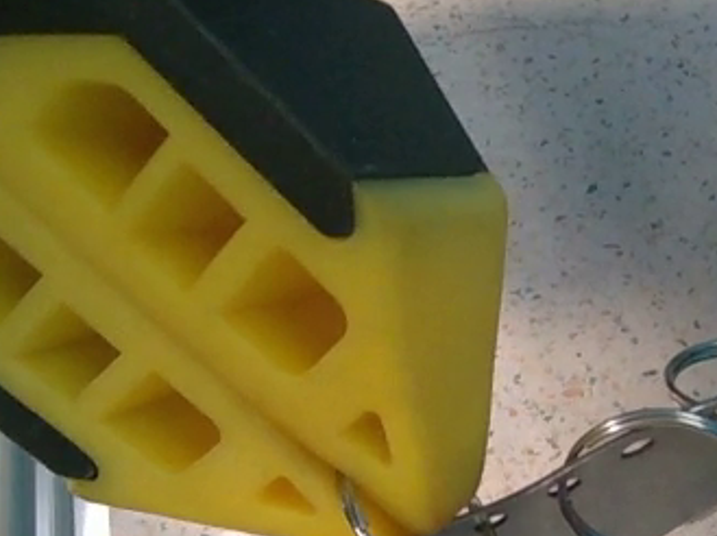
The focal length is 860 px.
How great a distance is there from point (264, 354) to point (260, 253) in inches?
0.42

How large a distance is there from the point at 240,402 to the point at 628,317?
0.680ft

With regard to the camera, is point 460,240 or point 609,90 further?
point 609,90

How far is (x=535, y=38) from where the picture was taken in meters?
0.341

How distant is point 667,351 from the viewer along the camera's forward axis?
25.9 centimetres

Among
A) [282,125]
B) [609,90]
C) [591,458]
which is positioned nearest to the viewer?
[282,125]

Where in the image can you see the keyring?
(713, 480)

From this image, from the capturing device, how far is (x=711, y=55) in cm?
31.1

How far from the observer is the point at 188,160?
77 millimetres

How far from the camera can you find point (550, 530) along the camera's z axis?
4.58 inches

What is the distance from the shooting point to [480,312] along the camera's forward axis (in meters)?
0.092

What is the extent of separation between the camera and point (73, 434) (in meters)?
0.093

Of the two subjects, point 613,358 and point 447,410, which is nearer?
point 447,410

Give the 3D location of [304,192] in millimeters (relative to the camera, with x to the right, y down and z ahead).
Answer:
(-5, -6, 75)

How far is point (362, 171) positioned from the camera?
76mm

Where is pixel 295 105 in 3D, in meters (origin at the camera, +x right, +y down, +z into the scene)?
(-0.005, -0.014, 0.075)

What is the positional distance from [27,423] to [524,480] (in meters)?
0.187

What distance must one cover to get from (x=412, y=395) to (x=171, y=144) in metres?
0.032
